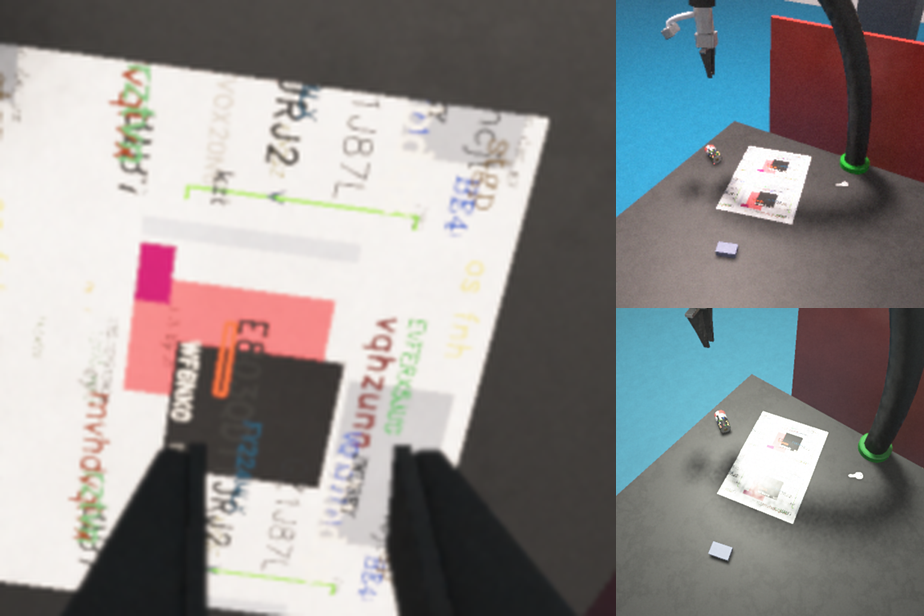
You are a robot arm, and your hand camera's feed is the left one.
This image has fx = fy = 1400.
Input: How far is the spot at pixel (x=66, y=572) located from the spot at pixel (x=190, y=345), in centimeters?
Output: Roughly 11.1 cm
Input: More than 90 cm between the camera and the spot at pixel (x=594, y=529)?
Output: No
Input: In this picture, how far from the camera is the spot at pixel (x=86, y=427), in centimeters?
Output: Roughly 48.0 cm
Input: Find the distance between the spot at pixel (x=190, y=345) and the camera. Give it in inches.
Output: Roughly 18.2 in
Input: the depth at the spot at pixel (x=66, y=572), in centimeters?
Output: Roughly 51.4 cm
